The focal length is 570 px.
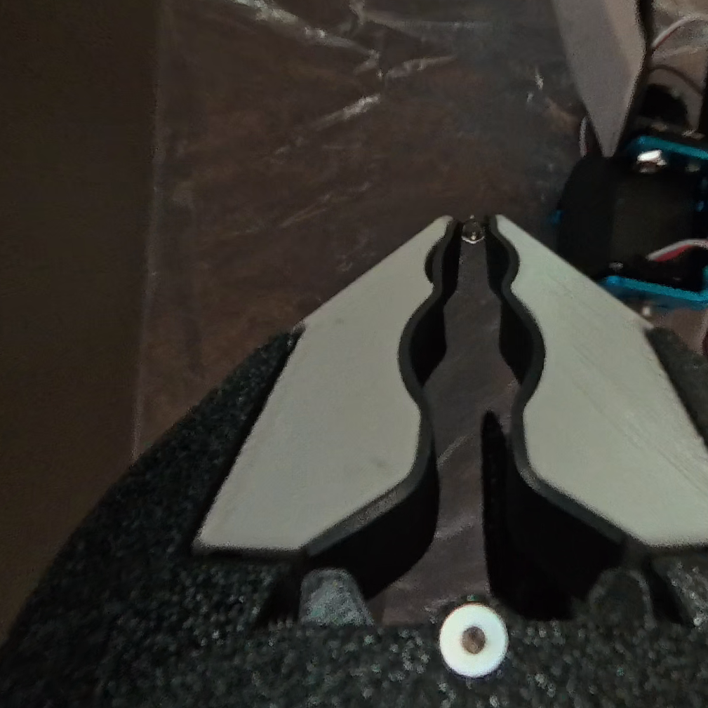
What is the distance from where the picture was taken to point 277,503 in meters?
0.074

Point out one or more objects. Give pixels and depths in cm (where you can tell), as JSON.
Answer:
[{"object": "servo", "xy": [623, 210], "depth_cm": 11.6}, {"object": "small metal screw", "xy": [471, 231]}, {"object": "sheet", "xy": [316, 79], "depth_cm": 16.1}]

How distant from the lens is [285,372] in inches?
3.64

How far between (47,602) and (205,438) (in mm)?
23

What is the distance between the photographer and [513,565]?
0.184m

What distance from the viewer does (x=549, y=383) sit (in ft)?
0.267

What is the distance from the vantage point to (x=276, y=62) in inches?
6.32

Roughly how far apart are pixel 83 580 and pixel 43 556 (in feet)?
0.439

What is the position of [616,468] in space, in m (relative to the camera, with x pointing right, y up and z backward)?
(0.034, -0.014, -0.069)

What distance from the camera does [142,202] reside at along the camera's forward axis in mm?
170

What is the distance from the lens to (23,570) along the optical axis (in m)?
0.191

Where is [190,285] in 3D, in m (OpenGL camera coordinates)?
(-0.044, 0.021, -0.174)

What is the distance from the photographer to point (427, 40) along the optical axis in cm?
15.7
